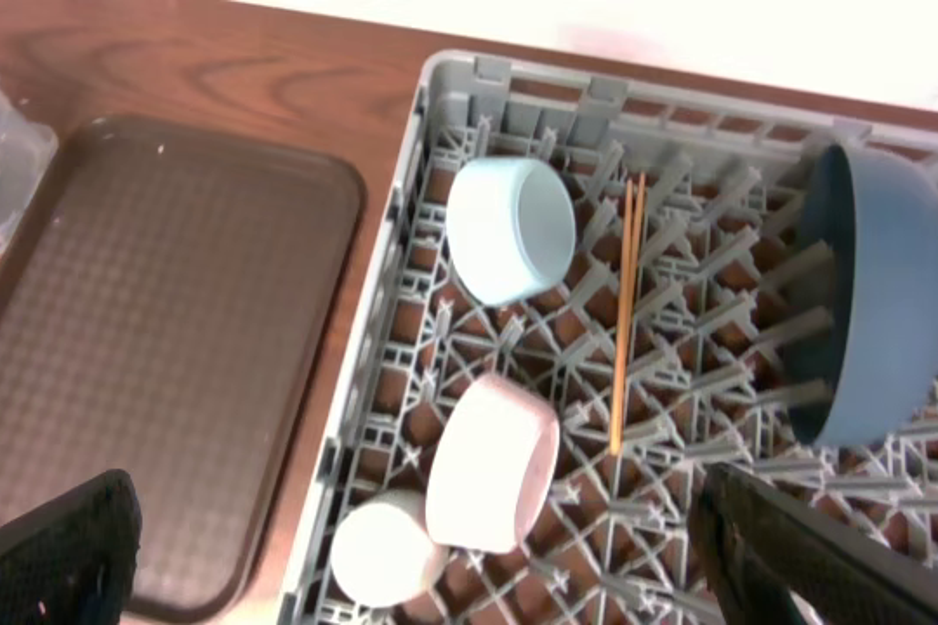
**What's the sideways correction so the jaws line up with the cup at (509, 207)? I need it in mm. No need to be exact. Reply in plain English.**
Seen from the wrist camera, the cup at (509, 207) is offset from the fingertips by 69 mm to the right.

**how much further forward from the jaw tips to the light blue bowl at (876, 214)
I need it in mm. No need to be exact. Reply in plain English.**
For the fingertips to be even with the light blue bowl, the arm must advance 217 mm.

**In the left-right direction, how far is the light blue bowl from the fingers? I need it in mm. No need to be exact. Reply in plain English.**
The TCP must translate sideways to align with the light blue bowl, by 244 mm to the right.

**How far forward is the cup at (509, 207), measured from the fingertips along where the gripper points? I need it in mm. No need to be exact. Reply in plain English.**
Only counting the approach direction, the cup at (509, 207) is forward of the fingertip plane by 314 mm.

